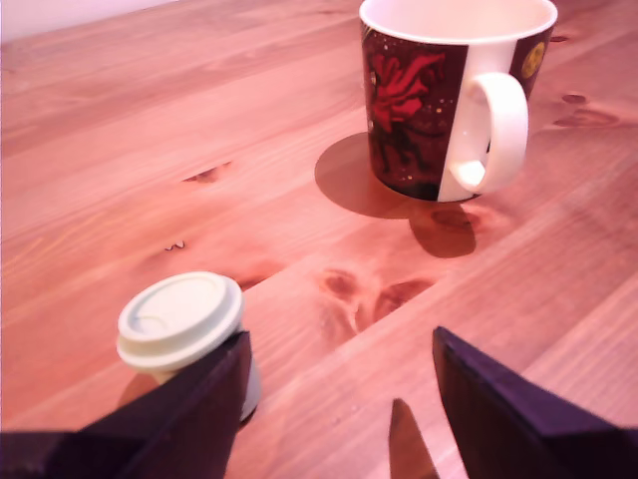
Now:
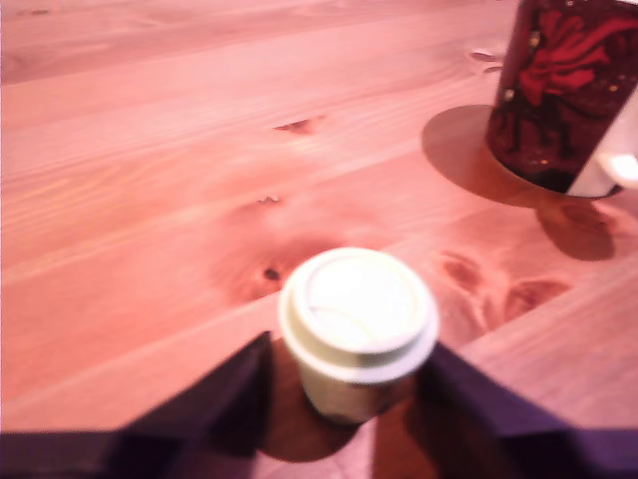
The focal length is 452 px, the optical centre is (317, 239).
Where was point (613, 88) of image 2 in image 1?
[439, 110]
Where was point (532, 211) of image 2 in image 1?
[406, 220]
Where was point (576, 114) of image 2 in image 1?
[420, 135]
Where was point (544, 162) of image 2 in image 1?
[410, 177]
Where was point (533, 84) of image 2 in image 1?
[382, 115]
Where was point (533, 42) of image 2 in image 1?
[373, 80]
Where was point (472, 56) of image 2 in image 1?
hidden
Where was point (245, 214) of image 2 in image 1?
[153, 262]
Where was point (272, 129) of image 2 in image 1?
[182, 181]
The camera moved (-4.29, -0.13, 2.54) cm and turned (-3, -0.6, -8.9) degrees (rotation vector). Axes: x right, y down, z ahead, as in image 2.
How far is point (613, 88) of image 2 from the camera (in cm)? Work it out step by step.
Same point in image 1: (439, 110)
Lens distortion: small
With the camera's turn undone = (439, 110) rotated by (3, 0.6, 8.9) degrees = (467, 105)
Shift in x = 467 - 613 = -146 px
Pixels from centre = 467 - 317 = 150 px
Depth = (focal length * move right - pixels from centre * move ahead) / shift = (452 * (-4.29) - 150 * 2.54) / (-146) = (-1939.08 - 381) / (-146) = -2320.08 / (-146) = 15.9 cm
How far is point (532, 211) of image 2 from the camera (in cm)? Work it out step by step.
Same point in image 1: (406, 220)
Lens distortion: small
With the camera's turn undone = (406, 220) rotated by (3, 0.6, 8.9) degrees = (415, 211)
Shift in x = 415 - 532 = -117 px
Pixels from centre = 415 - 317 = 98 px
Depth = (focal length * move right - pixels from centre * move ahead) / shift = (452 * (-4.29) - 98 * 2.54) / (-117) = (-1939.08 - 248.92) / (-117) = -2188 / (-117) = 18.7 cm
